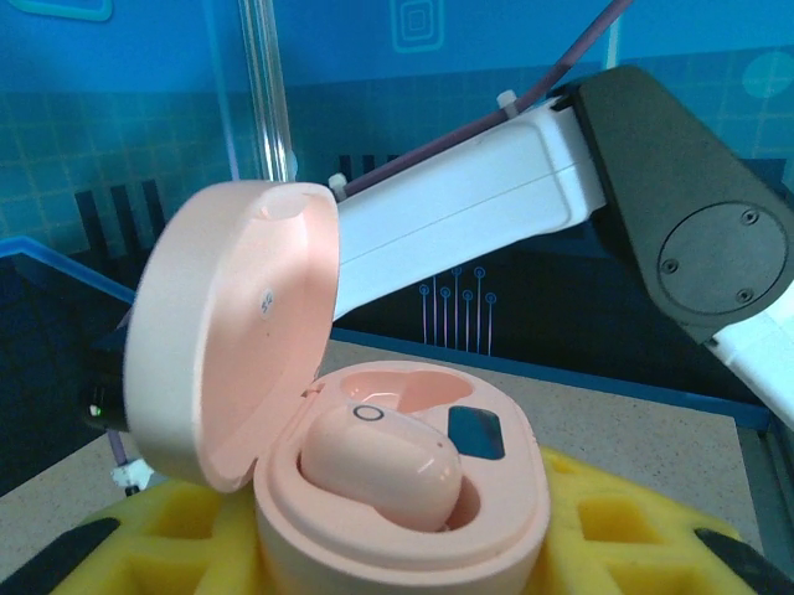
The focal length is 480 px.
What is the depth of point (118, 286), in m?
0.61
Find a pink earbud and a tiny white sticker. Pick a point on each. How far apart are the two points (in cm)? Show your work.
Pink earbud: at (374, 455), depth ≈ 5.5 cm
Tiny white sticker: at (266, 304), depth ≈ 7.4 cm
Gap in the image plane ≈ 2.4 cm
Depth gap = 7.4 - 5.5 = 1.9 cm
Straight-line distance = sqrt(gap in the image plane^2 + depth gap^2) = sqrt(2.4^2 + 1.9^2) = 3.1 cm
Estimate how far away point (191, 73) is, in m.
0.66
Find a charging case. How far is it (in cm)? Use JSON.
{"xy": [232, 319], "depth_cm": 6.5}
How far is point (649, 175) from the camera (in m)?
0.19
